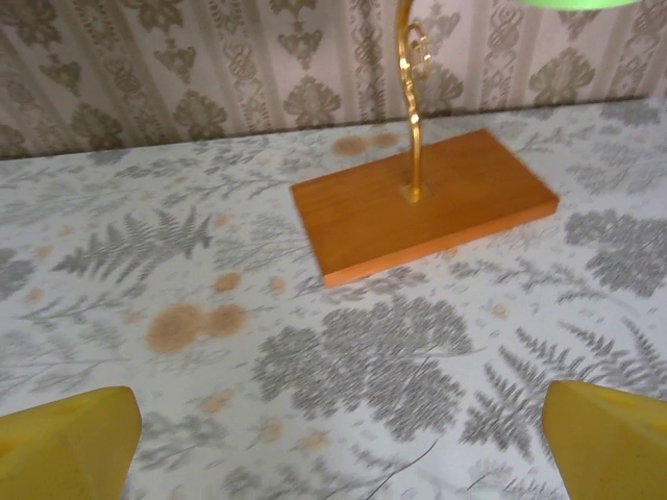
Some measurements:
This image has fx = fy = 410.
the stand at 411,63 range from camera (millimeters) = 304
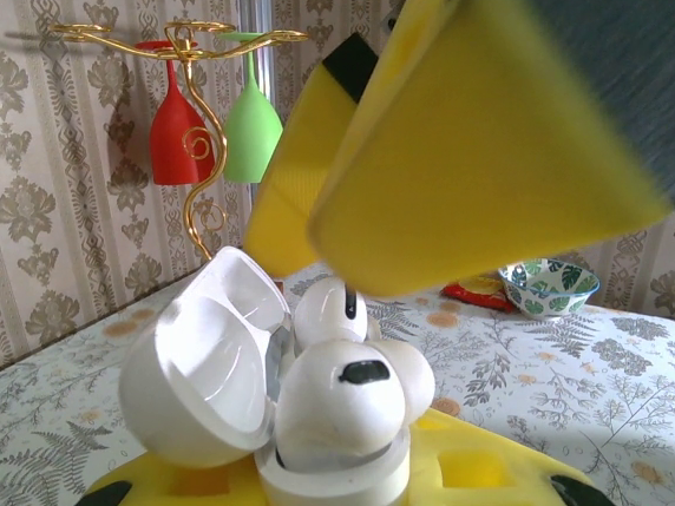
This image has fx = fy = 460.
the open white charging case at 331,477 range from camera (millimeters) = 54
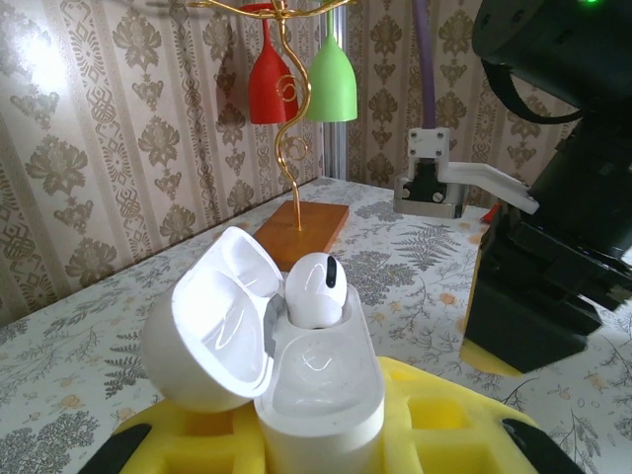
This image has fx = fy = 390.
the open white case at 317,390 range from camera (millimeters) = 62
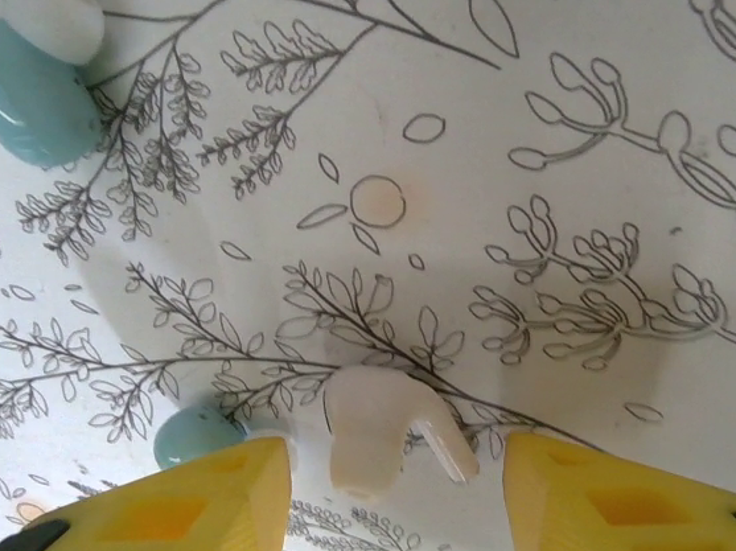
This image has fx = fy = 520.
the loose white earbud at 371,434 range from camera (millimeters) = 93
